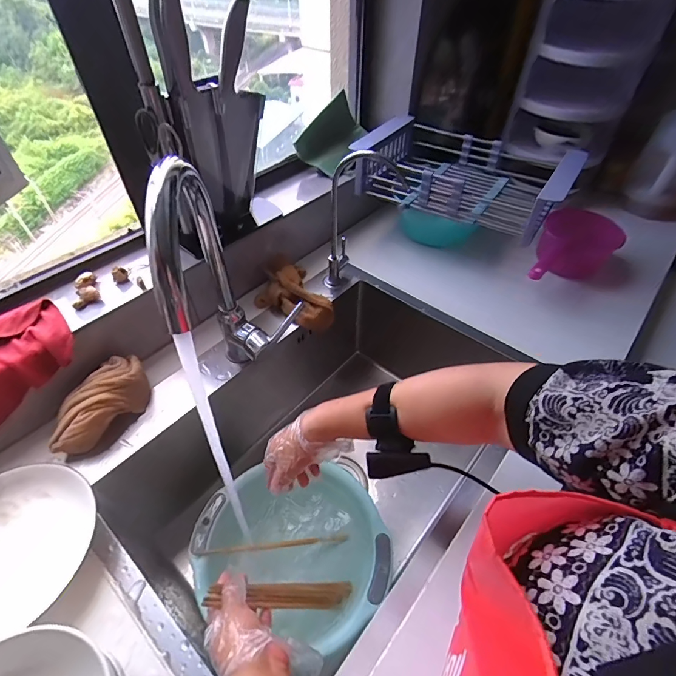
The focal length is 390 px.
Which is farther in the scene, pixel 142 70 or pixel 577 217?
pixel 577 217

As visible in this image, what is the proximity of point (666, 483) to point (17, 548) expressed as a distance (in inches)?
23.53

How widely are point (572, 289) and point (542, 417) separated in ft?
1.91

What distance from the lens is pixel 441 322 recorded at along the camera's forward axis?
0.69 m

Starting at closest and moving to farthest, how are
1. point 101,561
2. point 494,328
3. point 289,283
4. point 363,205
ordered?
point 101,561 → point 289,283 → point 363,205 → point 494,328

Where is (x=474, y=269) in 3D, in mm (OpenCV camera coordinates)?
(286, -143, 819)

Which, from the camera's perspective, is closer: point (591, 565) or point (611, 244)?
point (591, 565)

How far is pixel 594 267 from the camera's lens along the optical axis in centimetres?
74.8

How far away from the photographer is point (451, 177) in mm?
866

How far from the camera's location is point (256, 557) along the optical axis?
570 millimetres

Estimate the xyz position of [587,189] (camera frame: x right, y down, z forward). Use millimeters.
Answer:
(581, -348, 911)

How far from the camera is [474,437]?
39.1cm

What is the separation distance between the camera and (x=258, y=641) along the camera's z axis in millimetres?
355

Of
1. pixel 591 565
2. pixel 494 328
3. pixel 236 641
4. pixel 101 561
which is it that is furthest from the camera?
pixel 494 328

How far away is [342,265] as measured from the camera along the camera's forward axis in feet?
2.49

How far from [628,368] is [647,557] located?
0.474 ft

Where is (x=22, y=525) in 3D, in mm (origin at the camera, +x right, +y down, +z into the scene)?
(-359, 213, 443)

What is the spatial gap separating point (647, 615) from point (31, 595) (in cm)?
51.2

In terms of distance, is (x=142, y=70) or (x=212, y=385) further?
(x=212, y=385)

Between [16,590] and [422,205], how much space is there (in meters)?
0.78

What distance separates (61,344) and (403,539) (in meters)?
0.60

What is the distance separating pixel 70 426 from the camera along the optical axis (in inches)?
19.47

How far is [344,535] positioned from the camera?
0.63m
